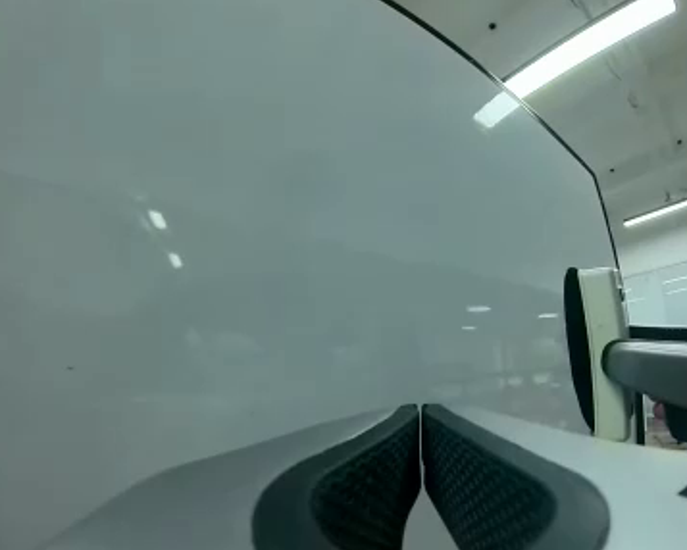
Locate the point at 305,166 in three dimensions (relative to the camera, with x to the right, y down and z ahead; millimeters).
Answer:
(-33, -88, 231)

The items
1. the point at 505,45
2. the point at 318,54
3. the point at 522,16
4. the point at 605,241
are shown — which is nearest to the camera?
the point at 318,54

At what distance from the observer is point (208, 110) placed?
20.6 centimetres

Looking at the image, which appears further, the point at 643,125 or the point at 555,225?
the point at 643,125

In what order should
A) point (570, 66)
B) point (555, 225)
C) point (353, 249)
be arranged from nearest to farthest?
point (353, 249), point (555, 225), point (570, 66)

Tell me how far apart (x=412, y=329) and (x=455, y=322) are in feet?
0.17

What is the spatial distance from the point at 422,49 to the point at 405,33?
0.117 feet

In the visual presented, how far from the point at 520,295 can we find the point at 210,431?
0.34 meters

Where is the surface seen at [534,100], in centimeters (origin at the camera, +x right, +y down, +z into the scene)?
(175.7, -171.5, 213.5)

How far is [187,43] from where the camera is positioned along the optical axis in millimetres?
209

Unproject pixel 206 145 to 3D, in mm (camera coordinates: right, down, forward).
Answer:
(-102, -93, 200)

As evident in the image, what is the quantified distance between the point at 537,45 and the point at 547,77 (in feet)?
2.71

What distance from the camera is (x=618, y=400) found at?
0.363ft

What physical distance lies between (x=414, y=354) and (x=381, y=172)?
0.561ft

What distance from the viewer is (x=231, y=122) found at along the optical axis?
0.21m

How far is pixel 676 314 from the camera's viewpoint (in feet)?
7.87

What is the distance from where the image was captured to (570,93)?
192.2 centimetres

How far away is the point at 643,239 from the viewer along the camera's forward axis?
9.696ft

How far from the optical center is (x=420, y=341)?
0.24 meters

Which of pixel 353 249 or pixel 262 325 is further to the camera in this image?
pixel 353 249

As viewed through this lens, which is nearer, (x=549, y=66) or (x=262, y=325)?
(x=262, y=325)

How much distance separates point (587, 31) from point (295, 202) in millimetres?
1971

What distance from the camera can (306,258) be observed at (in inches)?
8.41
